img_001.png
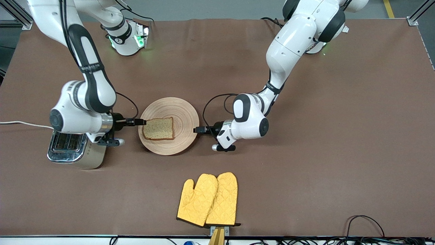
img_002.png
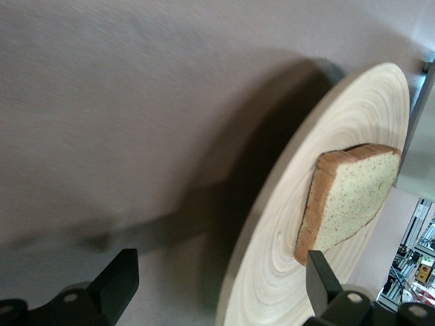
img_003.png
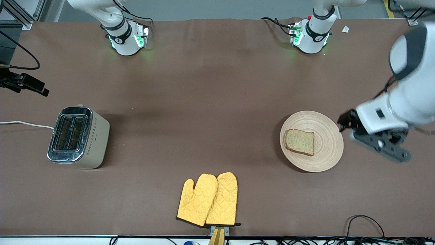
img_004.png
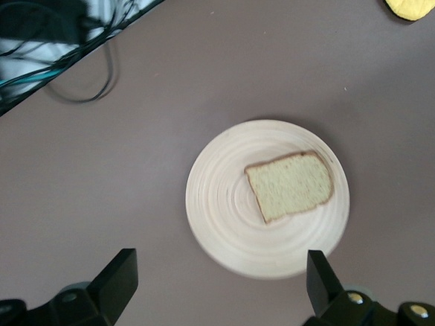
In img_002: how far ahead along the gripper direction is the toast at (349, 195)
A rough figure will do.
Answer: 9 centimetres
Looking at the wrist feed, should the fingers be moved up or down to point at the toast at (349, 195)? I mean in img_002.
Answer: up
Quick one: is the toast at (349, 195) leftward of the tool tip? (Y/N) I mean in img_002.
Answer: N
